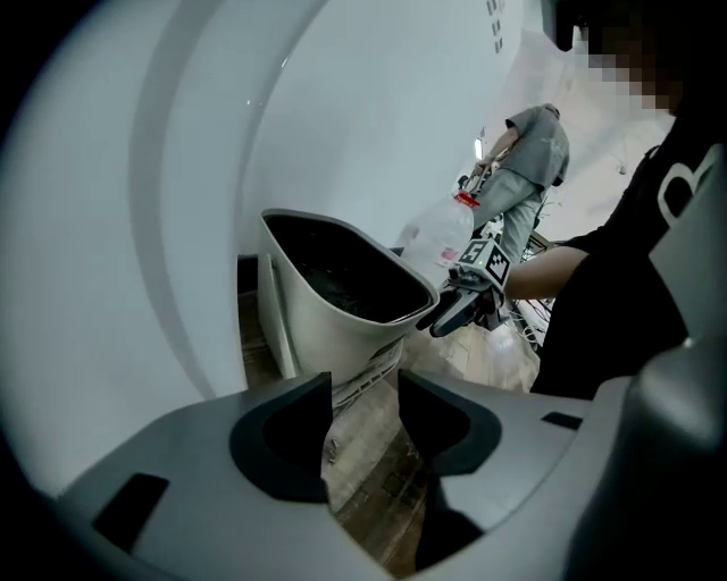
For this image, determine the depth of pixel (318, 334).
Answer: About 0.140 metres
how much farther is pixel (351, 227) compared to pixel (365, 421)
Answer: About 0.089 metres
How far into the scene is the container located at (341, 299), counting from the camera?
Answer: About 0.274 metres
